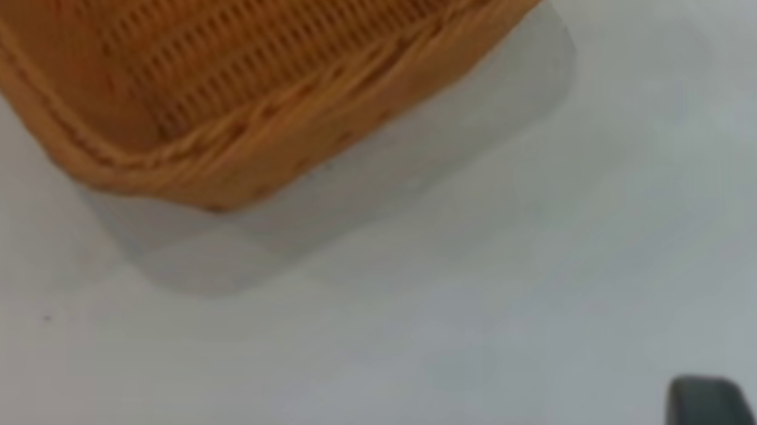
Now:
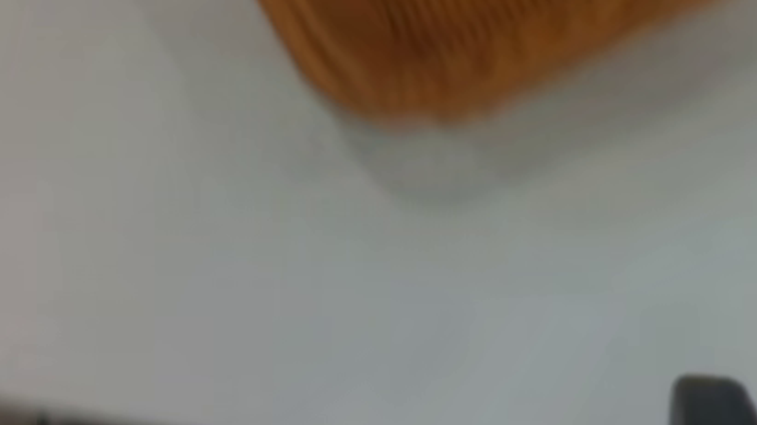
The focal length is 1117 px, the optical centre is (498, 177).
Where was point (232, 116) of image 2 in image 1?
[0, 235]
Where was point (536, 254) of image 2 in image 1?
[323, 333]
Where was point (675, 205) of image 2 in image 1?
[453, 270]
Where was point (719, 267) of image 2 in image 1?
[501, 323]
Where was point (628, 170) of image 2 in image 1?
[406, 242]
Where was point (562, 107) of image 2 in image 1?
[337, 191]
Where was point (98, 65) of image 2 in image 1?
out of view
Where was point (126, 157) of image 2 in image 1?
out of view
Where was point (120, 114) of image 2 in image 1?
out of view
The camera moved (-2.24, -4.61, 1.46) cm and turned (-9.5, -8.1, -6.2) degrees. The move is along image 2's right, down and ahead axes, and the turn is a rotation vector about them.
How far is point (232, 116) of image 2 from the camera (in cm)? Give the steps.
Same point in image 1: (0, 235)
Lens distortion: small
Without the rotation = (0, 235) rotated by (9.5, 8.1, 6.2) degrees = (182, 7)
Shift in y = 7 - 116 = -109 px
Pixels from centre = 7 - 177 = -170 px
Depth = (focal length × move down - pixels from centre × move ahead) / shift = (1117 × (-4.61) - (-170) × 1.46) / (-109) = (-5149.37 - (-248.2)) / (-109) = -4901.17 / (-109) = 45.0 cm
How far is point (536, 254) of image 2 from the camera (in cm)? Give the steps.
Same point in image 1: (323, 333)
Lens distortion: small
Without the rotation = (323, 333) rotated by (9.5, 8.1, 6.2) degrees = (478, 135)
Shift in y = 135 - 254 = -119 px
Pixels from centre = 135 - 177 = -42 px
Depth = (focal length × move down - pixels from centre × move ahead) / shift = (1117 × (-4.61) - (-42) × 1.46) / (-119) = (-5149.37 - (-61.32)) / (-119) = -5088.05 / (-119) = 42.8 cm
